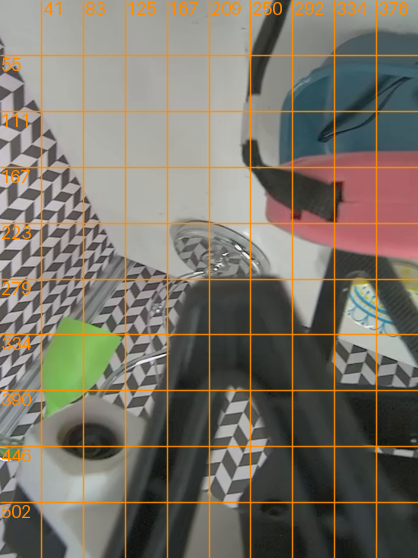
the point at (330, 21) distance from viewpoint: 0.251 m.
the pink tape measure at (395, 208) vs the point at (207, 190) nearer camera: The pink tape measure at (395, 208).
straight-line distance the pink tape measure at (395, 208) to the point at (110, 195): 0.566 m.
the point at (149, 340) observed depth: 0.740 m.
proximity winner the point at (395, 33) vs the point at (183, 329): The point at (183, 329).
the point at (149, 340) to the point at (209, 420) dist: 0.686 m.
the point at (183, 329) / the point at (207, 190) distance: 0.418 m.
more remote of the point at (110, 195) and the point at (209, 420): The point at (110, 195).
